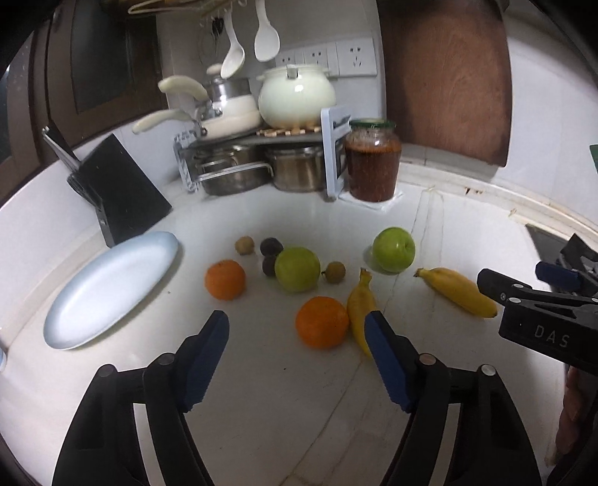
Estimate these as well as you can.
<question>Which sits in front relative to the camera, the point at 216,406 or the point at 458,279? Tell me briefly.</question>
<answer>Should be the point at 216,406.</answer>
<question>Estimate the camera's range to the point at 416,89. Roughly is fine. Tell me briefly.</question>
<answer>Around 310 mm.</answer>
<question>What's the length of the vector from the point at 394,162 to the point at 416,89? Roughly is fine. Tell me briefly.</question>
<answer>roughly 176 mm</answer>
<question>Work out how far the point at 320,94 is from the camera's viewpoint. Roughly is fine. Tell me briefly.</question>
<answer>Depth: 347 mm.</answer>
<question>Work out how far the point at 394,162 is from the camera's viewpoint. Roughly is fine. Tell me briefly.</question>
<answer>Estimated at 344 mm.</answer>
